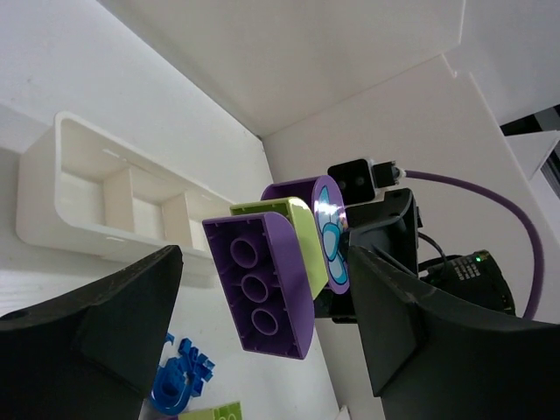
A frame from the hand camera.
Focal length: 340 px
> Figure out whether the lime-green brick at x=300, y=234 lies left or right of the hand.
right
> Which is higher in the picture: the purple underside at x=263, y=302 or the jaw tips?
the jaw tips
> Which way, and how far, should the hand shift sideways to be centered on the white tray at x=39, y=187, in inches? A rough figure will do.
left 7
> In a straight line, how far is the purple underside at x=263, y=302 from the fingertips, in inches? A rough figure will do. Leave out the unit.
1
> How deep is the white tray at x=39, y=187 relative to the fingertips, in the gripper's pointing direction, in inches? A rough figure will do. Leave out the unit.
4
